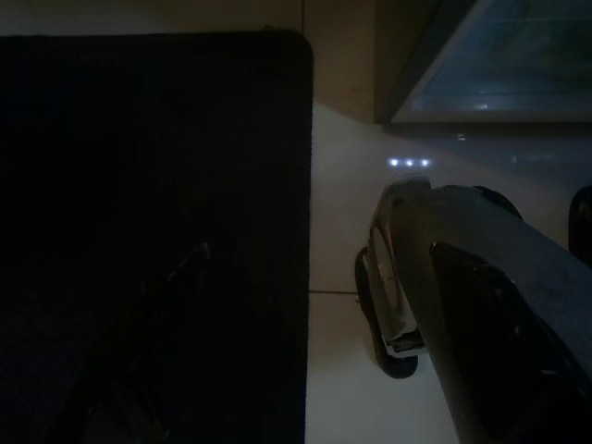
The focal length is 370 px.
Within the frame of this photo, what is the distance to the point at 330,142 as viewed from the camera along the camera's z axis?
559mm

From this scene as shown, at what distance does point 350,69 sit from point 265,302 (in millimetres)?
375

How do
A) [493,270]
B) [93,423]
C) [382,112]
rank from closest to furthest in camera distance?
1. [93,423]
2. [493,270]
3. [382,112]

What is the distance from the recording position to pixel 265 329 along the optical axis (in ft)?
1.829

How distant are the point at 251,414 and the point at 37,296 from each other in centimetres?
38.2

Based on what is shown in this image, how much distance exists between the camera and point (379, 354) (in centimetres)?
53.9

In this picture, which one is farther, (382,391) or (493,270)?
(382,391)

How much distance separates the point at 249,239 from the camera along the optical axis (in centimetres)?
56.2

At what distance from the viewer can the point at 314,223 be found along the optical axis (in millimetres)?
559

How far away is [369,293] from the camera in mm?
541

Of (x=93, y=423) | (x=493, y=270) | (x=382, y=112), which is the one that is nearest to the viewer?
(x=93, y=423)

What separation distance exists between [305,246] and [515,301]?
0.484 metres

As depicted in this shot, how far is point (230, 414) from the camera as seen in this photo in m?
0.555

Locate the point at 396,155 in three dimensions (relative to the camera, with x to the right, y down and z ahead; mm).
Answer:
(150, -103, 552)

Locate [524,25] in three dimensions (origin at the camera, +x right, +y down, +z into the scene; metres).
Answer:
(0.194, -0.169, 0.307)

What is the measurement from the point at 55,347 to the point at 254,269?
337 mm

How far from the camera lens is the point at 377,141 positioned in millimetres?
554

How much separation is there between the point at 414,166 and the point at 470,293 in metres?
0.494

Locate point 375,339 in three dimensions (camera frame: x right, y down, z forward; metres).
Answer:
(0.116, 0.168, 0.541)

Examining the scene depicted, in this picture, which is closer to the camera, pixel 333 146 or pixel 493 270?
pixel 493 270

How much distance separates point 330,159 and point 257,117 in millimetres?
129

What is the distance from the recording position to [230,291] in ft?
1.842

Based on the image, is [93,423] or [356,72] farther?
[356,72]
